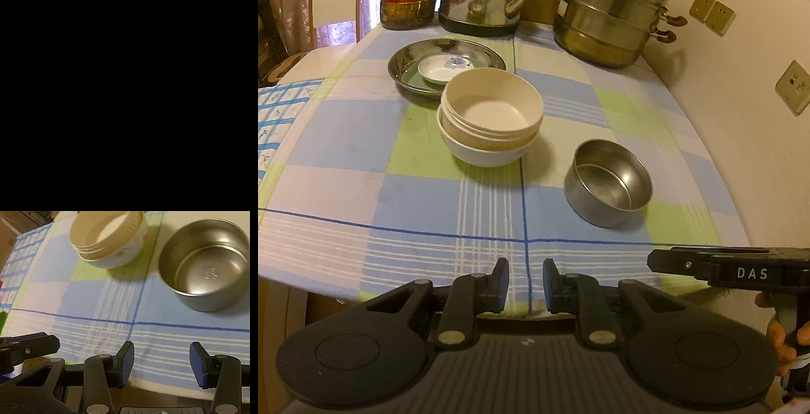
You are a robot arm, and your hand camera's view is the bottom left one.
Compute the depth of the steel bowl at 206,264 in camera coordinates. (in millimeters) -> about 274 millimeters
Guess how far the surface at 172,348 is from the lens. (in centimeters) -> about 25.7 centimeters
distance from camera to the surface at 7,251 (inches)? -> about 61.7 inches
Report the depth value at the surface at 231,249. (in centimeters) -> about 26.1 centimeters
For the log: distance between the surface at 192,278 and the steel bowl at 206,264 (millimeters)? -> about 27 millimeters
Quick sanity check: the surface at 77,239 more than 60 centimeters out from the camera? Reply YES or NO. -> NO
